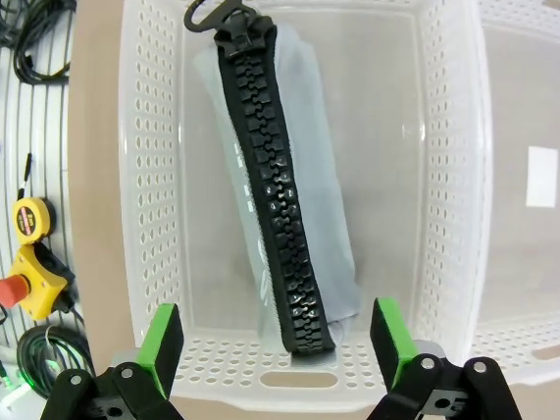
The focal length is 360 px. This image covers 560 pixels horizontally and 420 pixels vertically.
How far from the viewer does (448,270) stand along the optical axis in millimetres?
222

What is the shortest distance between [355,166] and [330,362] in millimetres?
139

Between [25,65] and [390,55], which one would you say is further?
[25,65]

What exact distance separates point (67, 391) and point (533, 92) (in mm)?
354

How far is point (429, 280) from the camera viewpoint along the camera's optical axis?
249 millimetres

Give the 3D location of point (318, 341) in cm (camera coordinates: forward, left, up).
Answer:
(19.0, -2.2, -7.4)

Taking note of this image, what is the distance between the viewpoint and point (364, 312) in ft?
0.889

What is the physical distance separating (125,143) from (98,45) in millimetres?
141

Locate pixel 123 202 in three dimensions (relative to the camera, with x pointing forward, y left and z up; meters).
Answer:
(0.196, 0.092, 0.004)

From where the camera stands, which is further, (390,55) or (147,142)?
(390,55)

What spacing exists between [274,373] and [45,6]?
1.762ft

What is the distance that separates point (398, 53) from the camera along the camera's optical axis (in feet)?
0.802

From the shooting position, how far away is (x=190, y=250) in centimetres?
27.7

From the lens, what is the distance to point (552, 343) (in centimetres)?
22.3

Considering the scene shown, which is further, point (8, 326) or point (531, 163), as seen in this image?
point (8, 326)

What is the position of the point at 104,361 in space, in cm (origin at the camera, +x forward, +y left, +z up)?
(29.8, 17.1, -14.9)

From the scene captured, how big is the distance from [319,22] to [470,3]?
116mm

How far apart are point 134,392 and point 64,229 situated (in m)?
0.435

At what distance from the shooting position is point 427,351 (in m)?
0.102

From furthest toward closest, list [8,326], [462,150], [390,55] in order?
1. [8,326]
2. [390,55]
3. [462,150]

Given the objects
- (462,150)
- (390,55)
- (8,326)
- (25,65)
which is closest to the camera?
(462,150)

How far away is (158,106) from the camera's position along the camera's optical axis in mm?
232

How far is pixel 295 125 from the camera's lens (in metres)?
0.254
